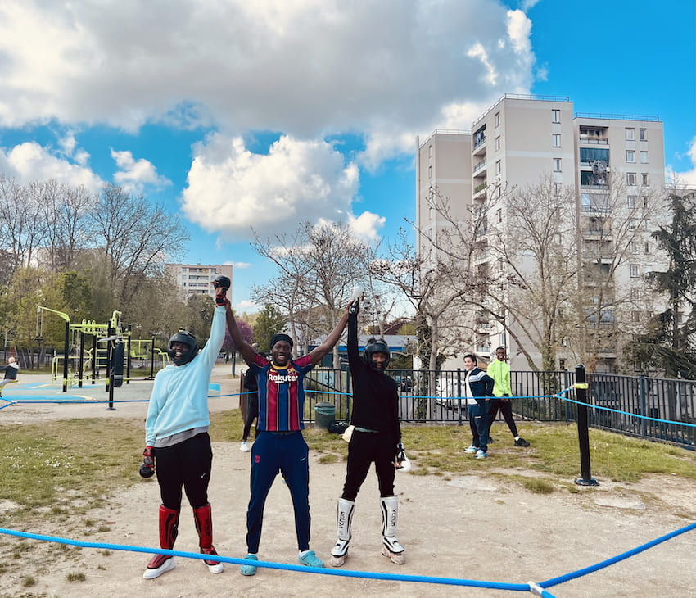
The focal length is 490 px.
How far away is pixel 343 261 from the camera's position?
869 inches

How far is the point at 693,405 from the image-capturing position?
10.3 metres

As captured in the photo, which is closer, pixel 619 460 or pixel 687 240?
pixel 619 460

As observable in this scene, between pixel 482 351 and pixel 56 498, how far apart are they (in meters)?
39.1

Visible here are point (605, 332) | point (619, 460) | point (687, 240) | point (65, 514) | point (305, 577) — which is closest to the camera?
point (305, 577)

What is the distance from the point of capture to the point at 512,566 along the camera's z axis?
4109 mm

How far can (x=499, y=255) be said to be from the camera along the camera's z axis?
28031 millimetres

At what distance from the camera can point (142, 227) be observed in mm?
39406

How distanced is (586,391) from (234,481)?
5.15 metres

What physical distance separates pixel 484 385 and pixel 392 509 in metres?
4.95

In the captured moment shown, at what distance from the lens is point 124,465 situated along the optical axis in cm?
765

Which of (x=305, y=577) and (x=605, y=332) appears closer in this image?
(x=305, y=577)

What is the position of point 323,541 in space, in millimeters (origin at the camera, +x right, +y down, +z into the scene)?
(-239, 2320, 4676)

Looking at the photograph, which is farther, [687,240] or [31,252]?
[31,252]

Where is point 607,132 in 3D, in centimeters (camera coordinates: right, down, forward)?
(2337, -1503, 4412)

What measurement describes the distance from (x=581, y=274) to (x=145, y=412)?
20.4 m

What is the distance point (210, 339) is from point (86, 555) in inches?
85.6

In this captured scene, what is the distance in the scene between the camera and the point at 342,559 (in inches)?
163

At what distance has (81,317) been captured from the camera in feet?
111

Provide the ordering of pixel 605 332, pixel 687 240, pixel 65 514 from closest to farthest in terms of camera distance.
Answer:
1. pixel 65 514
2. pixel 605 332
3. pixel 687 240

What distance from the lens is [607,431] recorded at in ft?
37.9

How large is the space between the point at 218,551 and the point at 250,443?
5.19 m

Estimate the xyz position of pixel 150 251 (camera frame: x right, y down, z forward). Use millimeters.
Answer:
(-16077, -3894, 39781)
